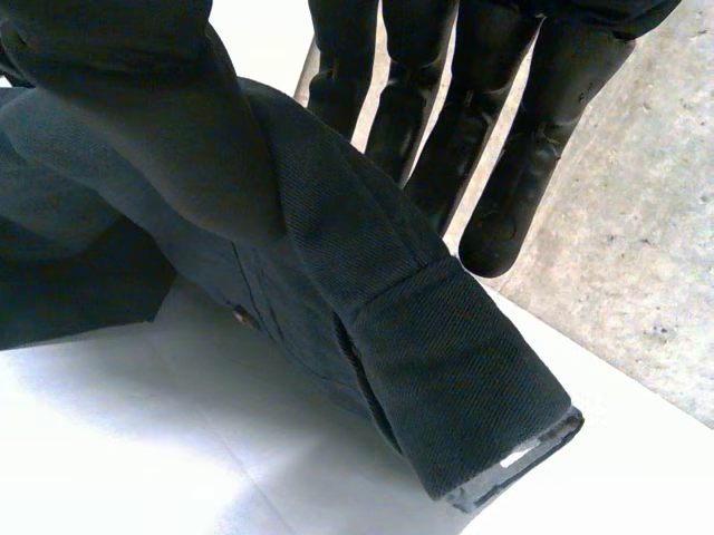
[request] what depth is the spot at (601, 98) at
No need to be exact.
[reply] Measured from the camera, the spot at (601, 98) is 59 cm away.
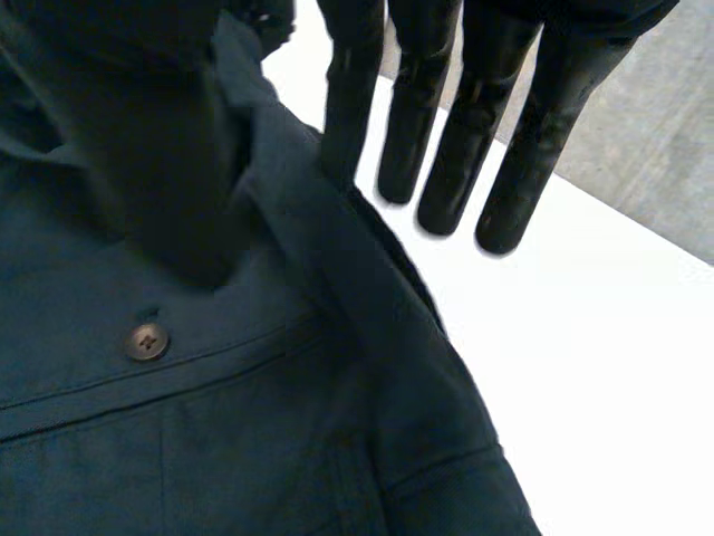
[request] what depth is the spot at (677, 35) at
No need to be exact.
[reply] Measured from the camera, the spot at (677, 35) is 55 cm away.
